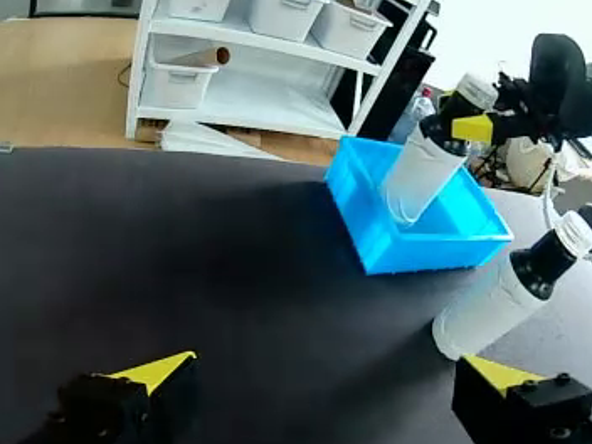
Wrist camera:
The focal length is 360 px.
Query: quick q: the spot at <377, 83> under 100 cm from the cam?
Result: No.
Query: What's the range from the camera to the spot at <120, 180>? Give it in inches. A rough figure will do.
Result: The depth is 14 in.
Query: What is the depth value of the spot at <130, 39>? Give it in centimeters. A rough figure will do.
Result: Maybe 219 cm.
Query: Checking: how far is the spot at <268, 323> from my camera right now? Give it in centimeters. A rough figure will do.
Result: Approximately 31 cm.
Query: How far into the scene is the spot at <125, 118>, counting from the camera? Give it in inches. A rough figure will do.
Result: It's roughly 63 in from the lens.
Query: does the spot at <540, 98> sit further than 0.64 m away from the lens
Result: No.
